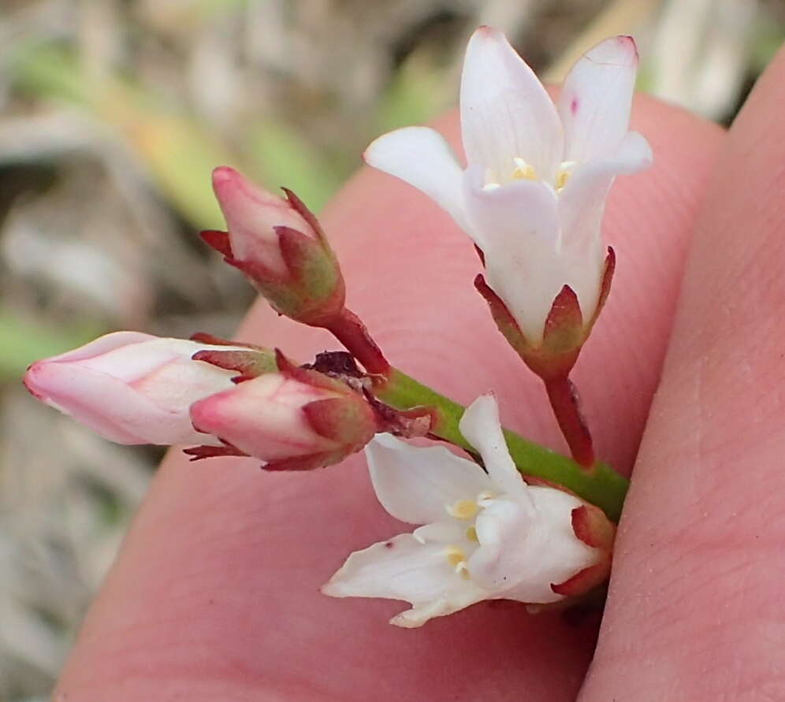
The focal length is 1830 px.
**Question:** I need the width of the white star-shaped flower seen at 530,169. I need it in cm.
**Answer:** About 0.9 centimetres.

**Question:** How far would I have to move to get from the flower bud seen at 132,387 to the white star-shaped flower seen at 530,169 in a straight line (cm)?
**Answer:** About 1.6 centimetres.

